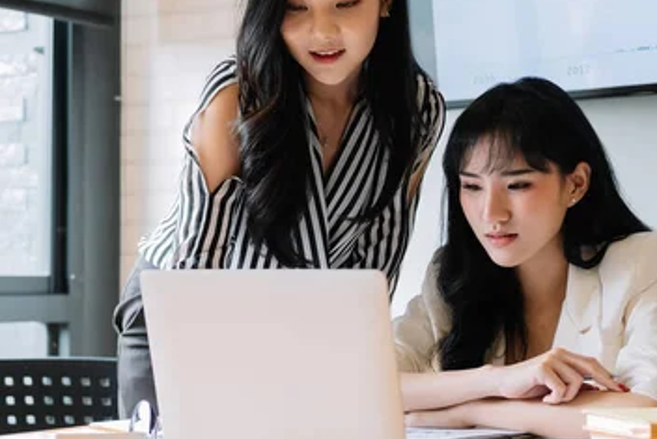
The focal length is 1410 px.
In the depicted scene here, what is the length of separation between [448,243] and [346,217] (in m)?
0.17

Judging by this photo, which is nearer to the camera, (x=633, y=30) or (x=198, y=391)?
(x=198, y=391)

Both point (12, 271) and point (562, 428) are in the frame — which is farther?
point (12, 271)

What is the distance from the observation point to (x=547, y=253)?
2086 millimetres

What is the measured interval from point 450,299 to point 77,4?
1967 mm

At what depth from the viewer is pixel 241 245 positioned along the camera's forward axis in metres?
2.10

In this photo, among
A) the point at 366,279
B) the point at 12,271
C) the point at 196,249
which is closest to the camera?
the point at 366,279

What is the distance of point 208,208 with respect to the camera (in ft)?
6.72

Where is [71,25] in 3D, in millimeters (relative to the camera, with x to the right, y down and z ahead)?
(-703, -532, 3833)

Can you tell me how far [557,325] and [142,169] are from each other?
1.98 metres

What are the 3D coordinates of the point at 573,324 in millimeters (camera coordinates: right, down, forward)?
(346, 147, 2014)

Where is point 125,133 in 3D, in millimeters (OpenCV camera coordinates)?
(-561, -238, 3888)

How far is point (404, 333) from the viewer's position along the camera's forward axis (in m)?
2.13

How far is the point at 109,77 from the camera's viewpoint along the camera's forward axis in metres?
3.88

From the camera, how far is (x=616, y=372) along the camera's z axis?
74.3 inches

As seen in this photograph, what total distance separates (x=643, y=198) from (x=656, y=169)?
7cm

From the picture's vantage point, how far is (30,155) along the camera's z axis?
12.3 feet

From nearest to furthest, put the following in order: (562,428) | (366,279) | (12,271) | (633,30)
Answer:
(366,279)
(562,428)
(633,30)
(12,271)

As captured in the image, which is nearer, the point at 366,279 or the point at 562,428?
the point at 366,279

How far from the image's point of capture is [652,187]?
2.88m

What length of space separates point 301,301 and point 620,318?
0.69 meters

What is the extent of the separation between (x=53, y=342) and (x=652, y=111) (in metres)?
1.77

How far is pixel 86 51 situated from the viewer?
151 inches
